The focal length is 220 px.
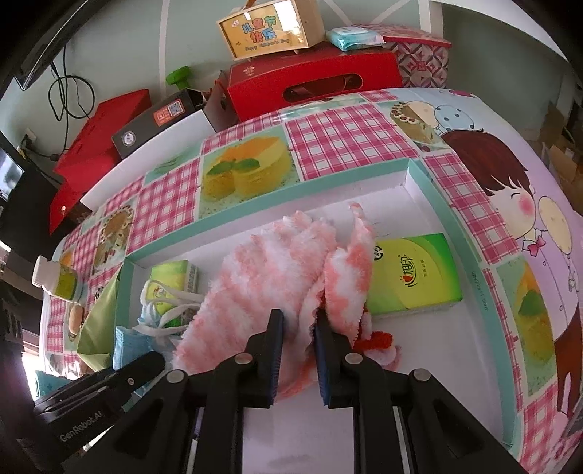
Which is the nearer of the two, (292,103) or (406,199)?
(406,199)

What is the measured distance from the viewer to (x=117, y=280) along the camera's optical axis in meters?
0.173

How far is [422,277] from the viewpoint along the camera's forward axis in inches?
4.58

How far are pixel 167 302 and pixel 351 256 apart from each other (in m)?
0.139

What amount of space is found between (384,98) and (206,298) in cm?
33.1

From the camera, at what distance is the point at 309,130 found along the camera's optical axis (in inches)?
9.32

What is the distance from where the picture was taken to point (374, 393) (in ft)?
0.189

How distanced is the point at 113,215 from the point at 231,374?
0.389 metres

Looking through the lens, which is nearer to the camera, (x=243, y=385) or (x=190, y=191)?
(x=243, y=385)

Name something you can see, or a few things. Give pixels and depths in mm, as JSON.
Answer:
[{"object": "pink towel", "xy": [277, 269], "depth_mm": 131}]

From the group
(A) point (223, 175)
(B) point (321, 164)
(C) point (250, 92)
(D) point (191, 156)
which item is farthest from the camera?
(C) point (250, 92)

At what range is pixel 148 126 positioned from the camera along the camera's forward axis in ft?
0.959

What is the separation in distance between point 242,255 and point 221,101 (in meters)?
0.410

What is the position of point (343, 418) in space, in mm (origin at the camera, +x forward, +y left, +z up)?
(113, -30, -102)

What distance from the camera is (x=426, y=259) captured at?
0.394 feet

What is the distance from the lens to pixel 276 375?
0.077 meters

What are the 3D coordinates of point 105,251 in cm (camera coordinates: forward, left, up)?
(26.2, 30.3, 0.9)

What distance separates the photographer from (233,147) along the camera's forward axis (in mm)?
259
